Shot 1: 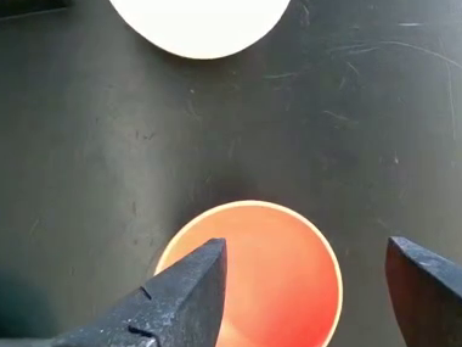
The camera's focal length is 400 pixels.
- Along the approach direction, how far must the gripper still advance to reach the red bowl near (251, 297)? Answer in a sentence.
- It's 8.3 in.
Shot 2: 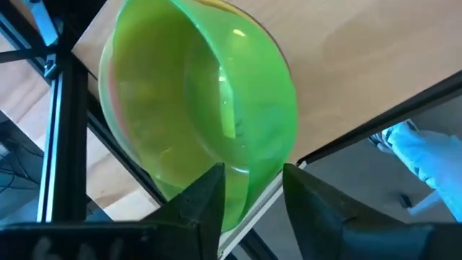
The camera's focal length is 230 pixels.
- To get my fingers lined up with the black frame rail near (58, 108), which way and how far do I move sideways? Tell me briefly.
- Should be 5.8 in left.
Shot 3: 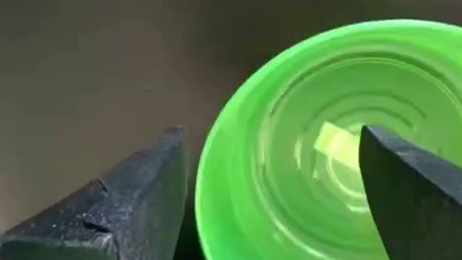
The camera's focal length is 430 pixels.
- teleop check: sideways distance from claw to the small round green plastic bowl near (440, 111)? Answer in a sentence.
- It's 2.5 in right.
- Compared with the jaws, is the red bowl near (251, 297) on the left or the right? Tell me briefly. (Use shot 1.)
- left
